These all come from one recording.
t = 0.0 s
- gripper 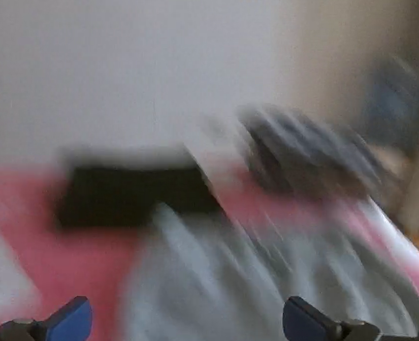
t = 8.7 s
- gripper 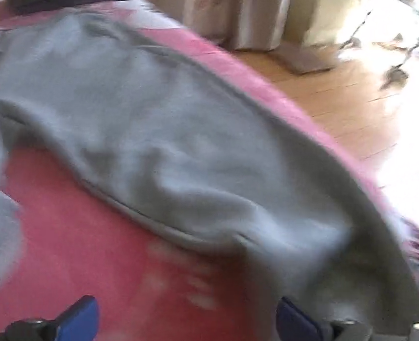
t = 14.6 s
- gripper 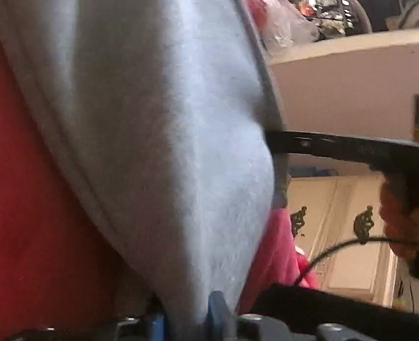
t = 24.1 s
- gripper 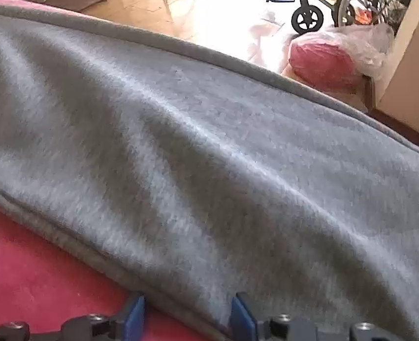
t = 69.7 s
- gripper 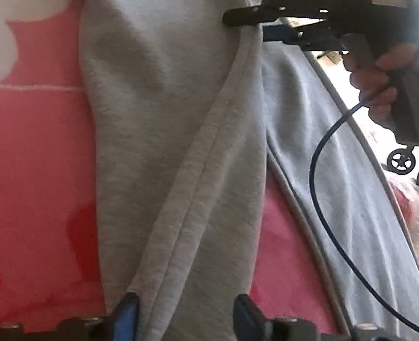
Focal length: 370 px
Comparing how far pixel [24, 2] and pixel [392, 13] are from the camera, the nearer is pixel [24, 2].
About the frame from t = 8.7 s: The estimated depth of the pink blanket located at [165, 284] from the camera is 26cm.
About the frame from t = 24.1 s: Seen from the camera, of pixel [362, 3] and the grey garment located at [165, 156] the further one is pixel [362, 3].
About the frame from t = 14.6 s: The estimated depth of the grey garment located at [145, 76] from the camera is 14cm.
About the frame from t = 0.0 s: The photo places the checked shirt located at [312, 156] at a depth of 67cm.
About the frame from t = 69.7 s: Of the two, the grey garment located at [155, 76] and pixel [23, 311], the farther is the grey garment located at [155, 76].
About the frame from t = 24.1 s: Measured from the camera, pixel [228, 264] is 17cm away.
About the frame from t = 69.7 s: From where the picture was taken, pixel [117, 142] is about 21cm away.
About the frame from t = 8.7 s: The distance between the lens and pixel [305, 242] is 25cm.
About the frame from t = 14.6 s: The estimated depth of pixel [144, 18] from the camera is 14cm.
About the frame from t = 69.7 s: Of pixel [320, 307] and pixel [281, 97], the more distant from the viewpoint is pixel [281, 97].
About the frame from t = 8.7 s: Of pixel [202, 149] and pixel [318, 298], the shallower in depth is pixel [318, 298].
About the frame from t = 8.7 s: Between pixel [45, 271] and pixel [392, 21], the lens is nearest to pixel [45, 271].
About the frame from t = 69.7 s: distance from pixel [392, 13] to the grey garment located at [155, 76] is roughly 20cm
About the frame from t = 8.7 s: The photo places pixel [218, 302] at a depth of 25cm.
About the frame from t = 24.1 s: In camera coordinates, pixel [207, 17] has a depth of 166cm.
